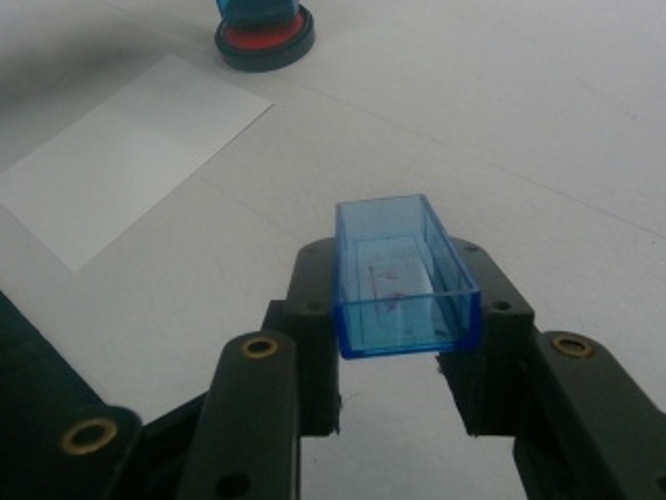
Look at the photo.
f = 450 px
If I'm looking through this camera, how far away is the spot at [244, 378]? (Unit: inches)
2.5 inches.
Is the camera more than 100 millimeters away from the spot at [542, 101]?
Yes.
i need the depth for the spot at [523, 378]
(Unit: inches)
2.9 inches.
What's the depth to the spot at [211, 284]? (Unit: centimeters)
21.5 centimeters.
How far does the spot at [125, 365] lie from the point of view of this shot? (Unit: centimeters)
19.8 centimeters.
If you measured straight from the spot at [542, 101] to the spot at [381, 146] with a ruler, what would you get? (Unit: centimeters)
9.5 centimeters.
